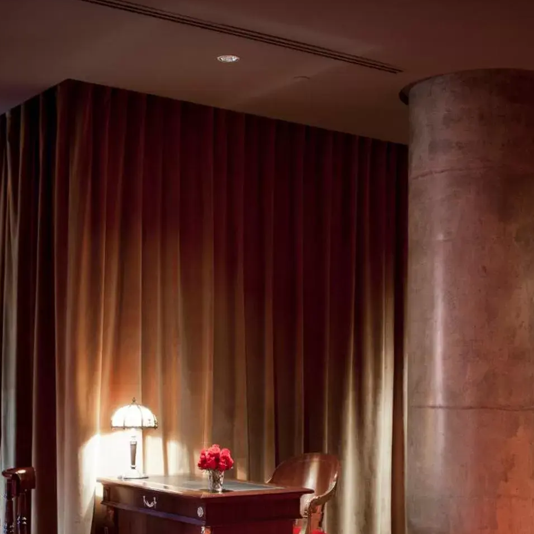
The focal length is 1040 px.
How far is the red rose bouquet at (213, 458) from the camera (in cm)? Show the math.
Edges: (197, 462), (234, 462)
Actual size ≈ 20.0 cm
Apparent size = 234 - 197 = 37 px
Depth = focal length · actual size / apparent size = 1040 · 20.0 / 37 = 562.2 cm
